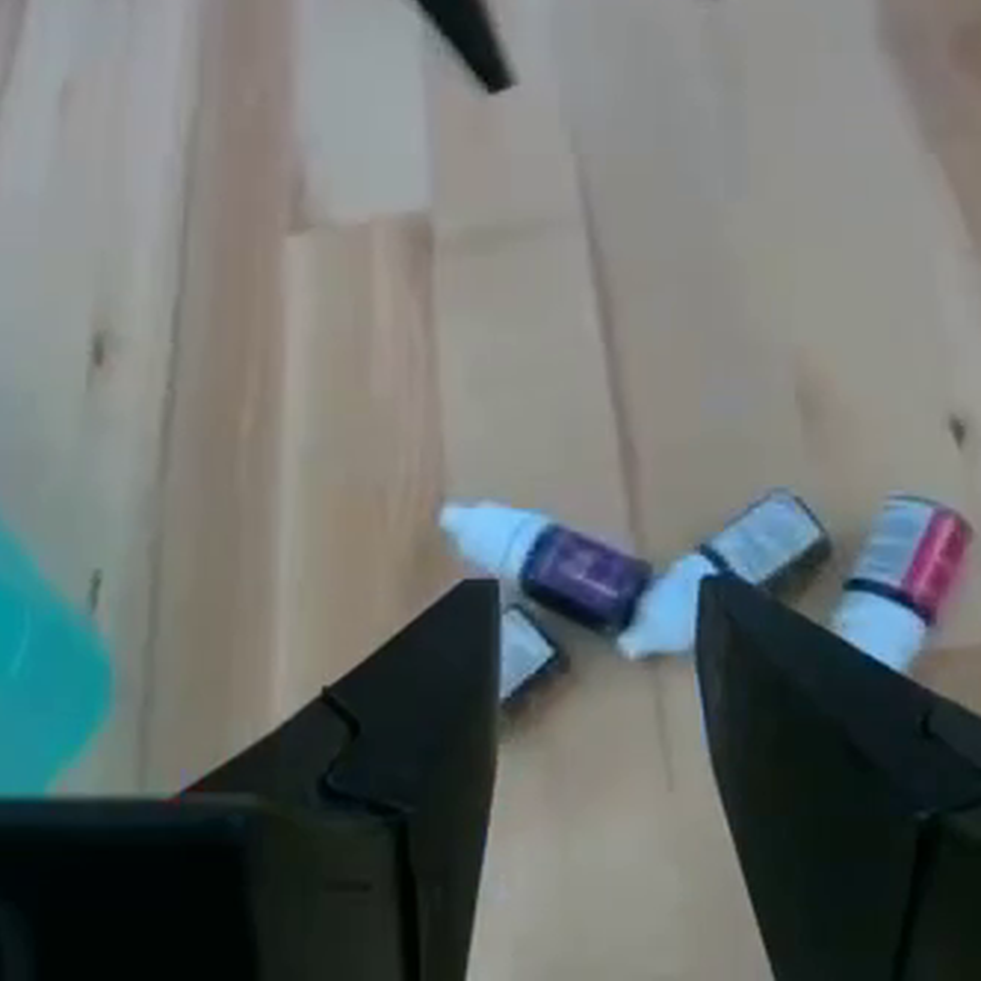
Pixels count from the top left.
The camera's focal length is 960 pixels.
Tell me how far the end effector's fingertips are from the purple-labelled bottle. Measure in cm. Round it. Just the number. 10
